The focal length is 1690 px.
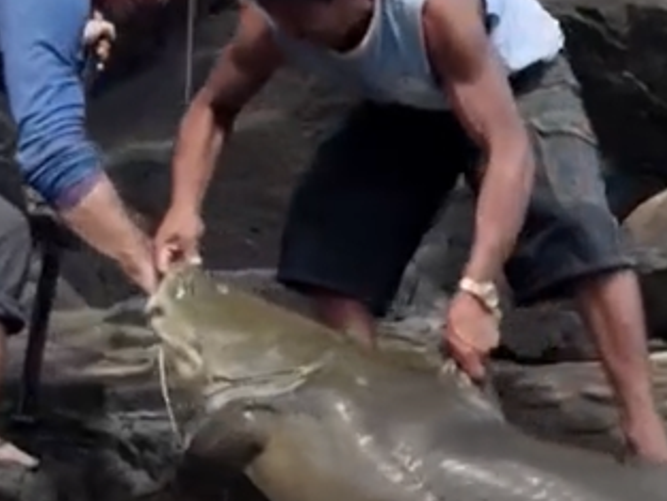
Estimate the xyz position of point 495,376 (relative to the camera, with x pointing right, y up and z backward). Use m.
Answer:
(0.50, -0.39, -5.17)

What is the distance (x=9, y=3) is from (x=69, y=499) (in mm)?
1257

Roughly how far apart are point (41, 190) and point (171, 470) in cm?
107

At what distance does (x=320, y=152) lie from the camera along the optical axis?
4.15 meters

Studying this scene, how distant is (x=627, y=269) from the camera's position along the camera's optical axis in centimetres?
392

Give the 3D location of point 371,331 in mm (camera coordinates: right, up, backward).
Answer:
(93, -196, -4095)

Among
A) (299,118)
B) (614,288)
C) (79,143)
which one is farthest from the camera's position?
(299,118)

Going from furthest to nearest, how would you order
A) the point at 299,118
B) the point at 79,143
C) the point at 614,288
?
the point at 299,118 > the point at 614,288 > the point at 79,143

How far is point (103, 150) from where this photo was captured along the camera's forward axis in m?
6.72

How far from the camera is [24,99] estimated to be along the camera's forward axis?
129 inches

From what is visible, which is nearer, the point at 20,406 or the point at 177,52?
the point at 20,406

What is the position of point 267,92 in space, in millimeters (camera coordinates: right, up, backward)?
(-265, 636, -6854)

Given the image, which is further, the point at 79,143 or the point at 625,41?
the point at 625,41

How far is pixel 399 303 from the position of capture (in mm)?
6255

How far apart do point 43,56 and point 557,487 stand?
130 cm

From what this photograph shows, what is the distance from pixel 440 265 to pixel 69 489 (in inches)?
101

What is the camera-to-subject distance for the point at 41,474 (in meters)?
4.04

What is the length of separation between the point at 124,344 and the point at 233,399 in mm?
1875

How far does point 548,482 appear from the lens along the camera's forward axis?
3.29 m

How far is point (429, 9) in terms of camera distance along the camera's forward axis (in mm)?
3651

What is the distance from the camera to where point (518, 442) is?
11.2 feet

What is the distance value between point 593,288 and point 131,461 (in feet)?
4.06
